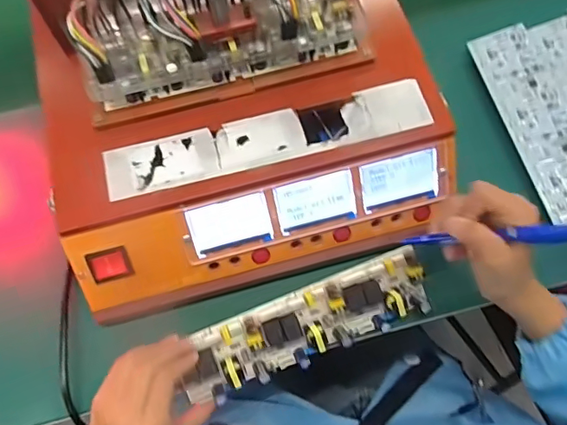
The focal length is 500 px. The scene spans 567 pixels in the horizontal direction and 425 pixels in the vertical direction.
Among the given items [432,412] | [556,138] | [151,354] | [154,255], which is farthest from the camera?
[432,412]

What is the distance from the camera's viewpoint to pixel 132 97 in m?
0.445

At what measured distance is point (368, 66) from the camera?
1.556ft

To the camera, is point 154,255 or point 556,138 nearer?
point 154,255

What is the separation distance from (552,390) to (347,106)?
0.301 meters

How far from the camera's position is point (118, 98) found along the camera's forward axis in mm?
435

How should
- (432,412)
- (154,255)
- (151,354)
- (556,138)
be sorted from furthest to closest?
(432,412) → (556,138) → (154,255) → (151,354)

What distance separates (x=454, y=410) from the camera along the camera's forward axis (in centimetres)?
57.4

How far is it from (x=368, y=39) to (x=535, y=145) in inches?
8.20

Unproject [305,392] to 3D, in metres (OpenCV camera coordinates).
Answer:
(0.025, 0.221, 0.612)

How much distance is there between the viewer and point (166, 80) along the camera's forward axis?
44.7cm

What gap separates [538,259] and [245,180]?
1.286 feet

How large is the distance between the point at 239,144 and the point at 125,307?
185mm

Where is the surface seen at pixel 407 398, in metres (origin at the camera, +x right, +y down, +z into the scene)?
(0.144, 0.218, 0.590)

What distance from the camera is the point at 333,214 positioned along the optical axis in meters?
0.461

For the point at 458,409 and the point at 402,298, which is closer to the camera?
the point at 402,298

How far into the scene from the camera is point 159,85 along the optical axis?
1.466 feet

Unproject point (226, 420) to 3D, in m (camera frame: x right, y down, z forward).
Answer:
(-0.069, 0.248, 0.593)

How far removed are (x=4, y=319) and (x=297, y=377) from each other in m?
0.340

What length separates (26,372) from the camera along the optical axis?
18.74 inches

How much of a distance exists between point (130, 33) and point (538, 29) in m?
0.439

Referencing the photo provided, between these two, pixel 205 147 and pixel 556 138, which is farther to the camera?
pixel 556 138

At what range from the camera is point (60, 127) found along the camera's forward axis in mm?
447
